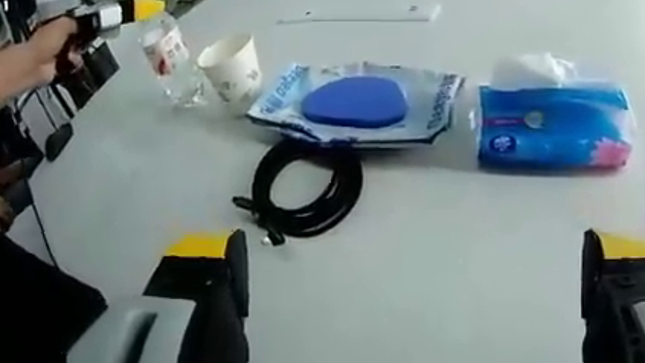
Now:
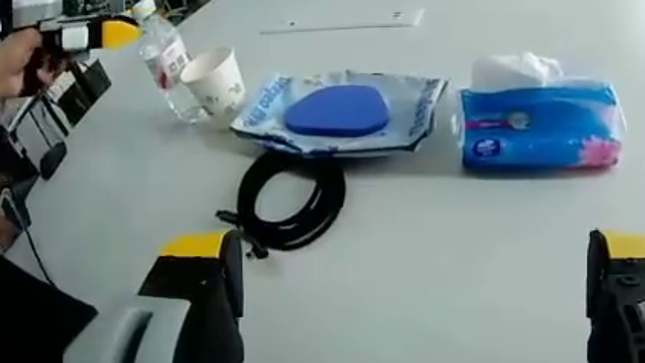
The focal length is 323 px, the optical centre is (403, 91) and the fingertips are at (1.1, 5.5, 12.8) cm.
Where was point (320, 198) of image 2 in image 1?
[337, 187]
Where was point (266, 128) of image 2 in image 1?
[283, 116]
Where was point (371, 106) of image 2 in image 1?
[389, 98]
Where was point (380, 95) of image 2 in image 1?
[398, 87]
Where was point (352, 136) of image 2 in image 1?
[371, 127]
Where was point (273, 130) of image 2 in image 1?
[291, 118]
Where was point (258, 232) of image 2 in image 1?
[274, 219]
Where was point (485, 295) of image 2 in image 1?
[497, 287]
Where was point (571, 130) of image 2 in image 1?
[583, 131]
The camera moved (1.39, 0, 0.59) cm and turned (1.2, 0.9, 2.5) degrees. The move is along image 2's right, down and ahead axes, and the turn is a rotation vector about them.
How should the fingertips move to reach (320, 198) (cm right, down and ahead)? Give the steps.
Same point in image 1: (337, 187)
Lens distortion: too large to triangulate
Estimated depth ≈ 26.2 cm
Right of the camera ≈ -7.2 cm
Down from the camera ≈ 9.3 cm
Offset = (right, down, depth) − fingertips = (-7.2, 9.3, 26.2) − (1.1, 5.5, 12.8) = (-8.3, 3.8, 13.4) cm
Between the fingers? no
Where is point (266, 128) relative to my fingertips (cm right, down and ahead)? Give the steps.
Same point in image 1: (283, 116)
Lens distortion: too large to triangulate
Estimated depth ≈ 32.7 cm
Right of the camera ≈ -14.9 cm
Down from the camera ≈ 4.1 cm
Offset = (right, down, depth) − fingertips = (-14.9, 4.1, 32.7) − (1.1, 5.5, 12.8) = (-16.0, -1.4, 19.9) cm
Between the fingers? no
